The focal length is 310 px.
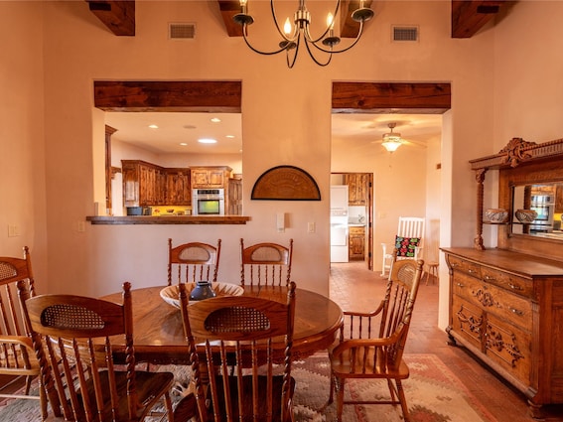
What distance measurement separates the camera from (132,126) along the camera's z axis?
16.0 ft

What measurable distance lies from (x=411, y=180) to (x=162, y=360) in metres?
5.91

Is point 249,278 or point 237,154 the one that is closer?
point 249,278

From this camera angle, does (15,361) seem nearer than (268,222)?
Yes

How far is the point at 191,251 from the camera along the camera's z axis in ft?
8.35

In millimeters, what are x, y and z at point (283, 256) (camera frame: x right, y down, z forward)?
(17, 378, 2539)

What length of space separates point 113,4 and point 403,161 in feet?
17.5

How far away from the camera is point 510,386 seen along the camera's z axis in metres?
2.27

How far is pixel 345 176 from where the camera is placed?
27.0 ft

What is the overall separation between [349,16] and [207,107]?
5.13 feet

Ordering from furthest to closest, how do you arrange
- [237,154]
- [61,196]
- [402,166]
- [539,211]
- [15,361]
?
[237,154] > [402,166] > [61,196] > [539,211] > [15,361]

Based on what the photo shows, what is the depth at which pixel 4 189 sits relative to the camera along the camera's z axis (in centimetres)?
260

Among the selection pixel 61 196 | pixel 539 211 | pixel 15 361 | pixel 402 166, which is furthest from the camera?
pixel 402 166

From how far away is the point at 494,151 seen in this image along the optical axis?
9.91 feet

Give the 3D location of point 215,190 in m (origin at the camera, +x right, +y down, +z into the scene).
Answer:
(-1.47, -0.47, 6.90)

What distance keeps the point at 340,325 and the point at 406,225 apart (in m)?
4.72

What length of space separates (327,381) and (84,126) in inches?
126

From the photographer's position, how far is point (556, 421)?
75.1 inches

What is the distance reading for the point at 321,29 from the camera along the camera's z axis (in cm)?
296

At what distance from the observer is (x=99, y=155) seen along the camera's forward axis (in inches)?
123

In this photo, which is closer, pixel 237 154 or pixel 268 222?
pixel 268 222

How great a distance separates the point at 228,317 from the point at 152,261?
2.26 metres

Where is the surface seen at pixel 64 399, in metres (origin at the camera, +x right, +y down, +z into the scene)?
(-0.89, 0.77, 1.27)
